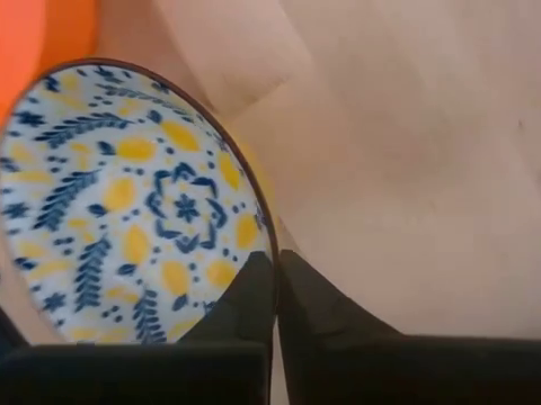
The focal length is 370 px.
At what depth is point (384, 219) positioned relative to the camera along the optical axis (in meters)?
0.16

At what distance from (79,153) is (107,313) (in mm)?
68

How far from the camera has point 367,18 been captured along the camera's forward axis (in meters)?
0.14

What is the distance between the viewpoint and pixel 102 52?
0.16 meters

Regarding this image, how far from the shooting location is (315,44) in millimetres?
143

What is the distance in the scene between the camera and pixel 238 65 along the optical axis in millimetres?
150

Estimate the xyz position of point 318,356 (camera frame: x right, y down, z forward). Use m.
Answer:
(0.008, 0.027, 0.065)

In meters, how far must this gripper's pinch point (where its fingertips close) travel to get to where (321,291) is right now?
0.03

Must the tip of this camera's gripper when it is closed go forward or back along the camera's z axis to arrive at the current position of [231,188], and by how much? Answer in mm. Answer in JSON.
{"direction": "forward", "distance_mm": 31}

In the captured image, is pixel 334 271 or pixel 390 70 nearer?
pixel 390 70

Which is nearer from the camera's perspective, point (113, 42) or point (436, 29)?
point (436, 29)

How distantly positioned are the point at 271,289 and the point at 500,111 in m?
0.11

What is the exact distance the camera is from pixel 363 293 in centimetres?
16.9

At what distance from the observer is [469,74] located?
0.14 metres

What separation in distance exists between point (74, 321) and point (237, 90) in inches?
4.58

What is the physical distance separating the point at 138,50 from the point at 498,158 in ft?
0.50

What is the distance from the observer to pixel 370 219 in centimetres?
15.9

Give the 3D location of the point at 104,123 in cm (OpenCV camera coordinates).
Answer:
(-6.4, -3.1, 13.6)

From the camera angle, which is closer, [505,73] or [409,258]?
[505,73]

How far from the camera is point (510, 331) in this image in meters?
0.16

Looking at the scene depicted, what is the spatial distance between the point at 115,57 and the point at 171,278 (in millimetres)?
102

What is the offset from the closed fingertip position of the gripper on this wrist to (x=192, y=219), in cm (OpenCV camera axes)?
(-3.3, -1.2, 4.3)

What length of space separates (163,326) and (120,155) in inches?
2.90

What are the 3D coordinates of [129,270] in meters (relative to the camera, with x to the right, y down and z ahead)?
(-0.063, 0.030, 0.156)

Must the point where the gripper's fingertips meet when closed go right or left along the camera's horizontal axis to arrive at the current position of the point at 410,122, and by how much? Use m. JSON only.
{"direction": "right", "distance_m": 0.053}
